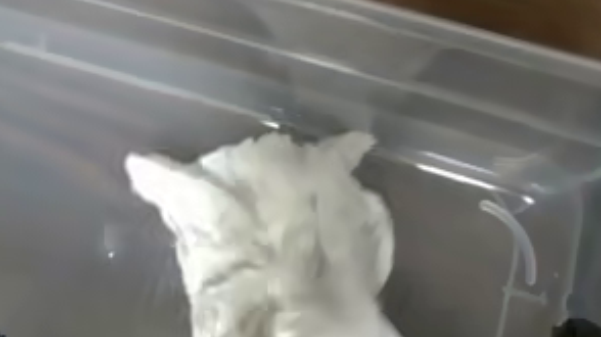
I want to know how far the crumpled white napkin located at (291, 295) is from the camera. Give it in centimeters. 19.3 centimeters
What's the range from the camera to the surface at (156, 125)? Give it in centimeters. 23.9 centimeters
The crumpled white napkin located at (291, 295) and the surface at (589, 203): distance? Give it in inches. 4.1 inches
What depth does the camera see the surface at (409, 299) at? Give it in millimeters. 225 millimeters
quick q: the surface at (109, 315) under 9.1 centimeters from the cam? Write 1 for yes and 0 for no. 0
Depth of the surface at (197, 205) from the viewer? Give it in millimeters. 206 millimeters
